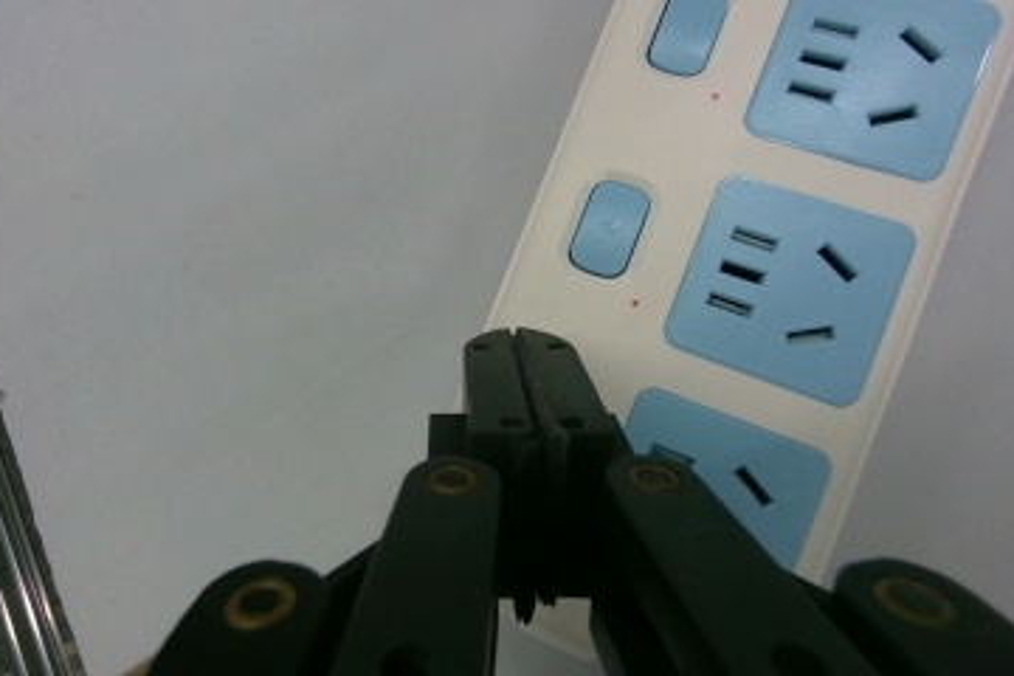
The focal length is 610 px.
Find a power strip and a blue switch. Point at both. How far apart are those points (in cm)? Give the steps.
Power strip: at (773, 268), depth ≈ 10.9 cm
Blue switch: at (606, 229), depth ≈ 11.6 cm
Offset in the image plane ≈ 2.9 cm
Depth offset = 11.6 − 10.9 = 0.7 cm
Straight-line distance = √(offset in the image plane² + depth offset²) = √(2.9² + 0.7²) = 3.0 cm
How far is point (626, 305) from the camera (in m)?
0.11
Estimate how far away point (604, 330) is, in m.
0.11
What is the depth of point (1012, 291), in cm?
12.7
